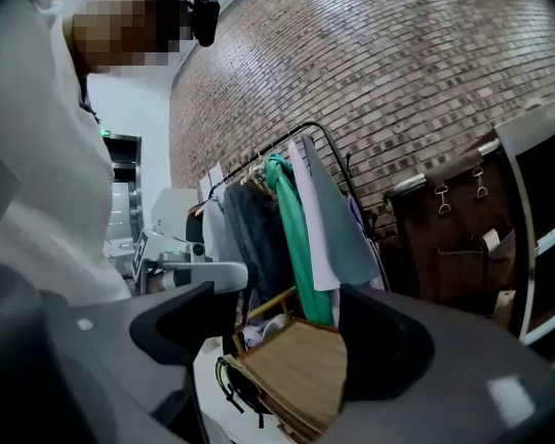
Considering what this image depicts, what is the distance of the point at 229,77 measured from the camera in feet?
4.291

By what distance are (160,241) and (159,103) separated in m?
4.248

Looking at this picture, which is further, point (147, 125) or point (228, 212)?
point (147, 125)

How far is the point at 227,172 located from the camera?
1.417 meters

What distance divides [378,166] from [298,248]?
0.616 m

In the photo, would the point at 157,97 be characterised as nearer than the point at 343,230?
No

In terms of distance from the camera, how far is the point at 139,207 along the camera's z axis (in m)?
1.991

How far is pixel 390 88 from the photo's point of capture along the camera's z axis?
56.9 cm

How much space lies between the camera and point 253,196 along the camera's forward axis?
0.836m

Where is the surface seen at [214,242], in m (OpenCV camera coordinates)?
(-0.326, 0.110, 0.777)

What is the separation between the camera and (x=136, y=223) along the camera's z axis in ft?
6.379

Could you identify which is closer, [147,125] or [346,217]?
[346,217]

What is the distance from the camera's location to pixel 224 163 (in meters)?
1.431

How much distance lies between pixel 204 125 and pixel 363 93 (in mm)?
1778

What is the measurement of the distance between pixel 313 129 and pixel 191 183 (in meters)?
1.728

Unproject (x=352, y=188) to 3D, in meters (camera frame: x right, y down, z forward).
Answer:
(0.308, -0.136, 0.589)

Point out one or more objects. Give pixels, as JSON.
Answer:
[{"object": "brick wall", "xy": [382, 55]}]

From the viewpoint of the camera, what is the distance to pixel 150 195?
213.3 cm
